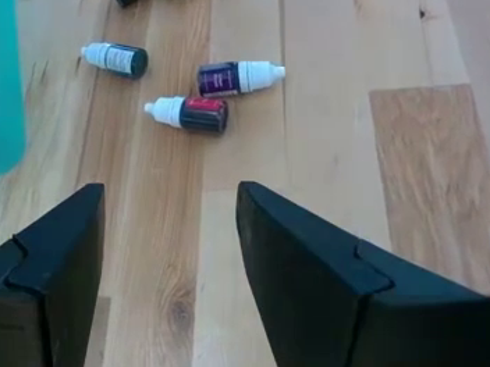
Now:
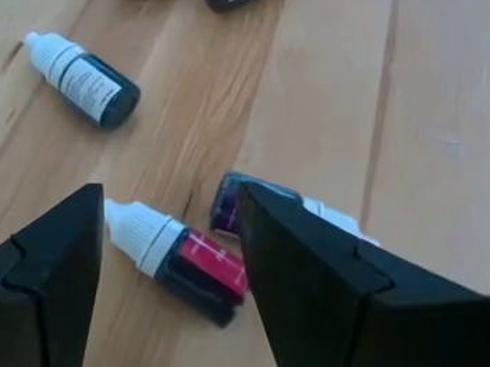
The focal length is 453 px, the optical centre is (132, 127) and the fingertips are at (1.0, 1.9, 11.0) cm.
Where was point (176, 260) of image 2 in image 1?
[185, 111]
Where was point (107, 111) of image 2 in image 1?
[133, 65]
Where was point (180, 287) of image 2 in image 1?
[193, 123]
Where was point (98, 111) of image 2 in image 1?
[128, 67]
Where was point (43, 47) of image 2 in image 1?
[90, 52]
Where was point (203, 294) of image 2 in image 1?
[202, 119]
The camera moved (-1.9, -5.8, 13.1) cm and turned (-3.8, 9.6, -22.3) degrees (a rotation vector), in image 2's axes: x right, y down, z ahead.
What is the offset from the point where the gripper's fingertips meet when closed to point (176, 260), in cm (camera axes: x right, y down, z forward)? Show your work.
Same point in image 1: (185, 111)
Lens distortion: small
Corrected for the turn = (185, 111) rotated by (3.8, -9.6, 22.3) degrees = (119, 88)
Parallax in y = 88 - 260 = -172 px
Pixels from centre = 88 - 127 = -39 px
Depth = (focal length · move down - pixels from centre · move ahead) / parallax = (453 · (-5.8) - (-39) · 13.1) / (-172) = (-2627.4 - (-510.9)) / (-172) = -2116.5 / (-172) = 12.3 cm
Right of the camera = (x - centre x) · depth / focal length = (176 - 132) · 12.3 / 453 = 1.2 cm
Down from the camera = (y - centre y) · depth / focal length = (260 - 127) · 12.3 / 453 = 3.6 cm
Offset = (right, down, depth) - fingertips = (1.2, 3.6, 12.3) - (1.0, 1.9, 11.0) = (0.2, 1.7, 1.3) cm
Between the fingers? no
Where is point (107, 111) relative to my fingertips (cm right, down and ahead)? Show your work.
Same point in image 1: (133, 65)
Lens distortion: small
Corrected for the turn = (133, 65) rotated by (3.8, -9.6, 22.3) degrees = (88, 24)
Parallax in y = 24 - 111 = -87 px
Pixels from centre = 24 - 127 = -103 px
Depth = (focal length · move down - pixels from centre · move ahead) / parallax = (453 · (-5.8) - (-103) · 13.1) / (-87) = (-2627.4 - (-1349.3)) / (-87) = -1278.1 / (-87) = 14.7 cm
Right of the camera = (x - centre x) · depth / focal length = (107 - 132) · 14.7 / 453 = -0.8 cm
Down from the camera = (y - centre y) · depth / focal length = (111 - 127) · 14.7 / 453 = -0.5 cm
Offset = (right, down, depth) - fingertips = (-0.8, -0.5, 14.7) - (1.0, 1.9, 11.0) = (-1.8, -2.4, 3.7) cm
Between the fingers? no
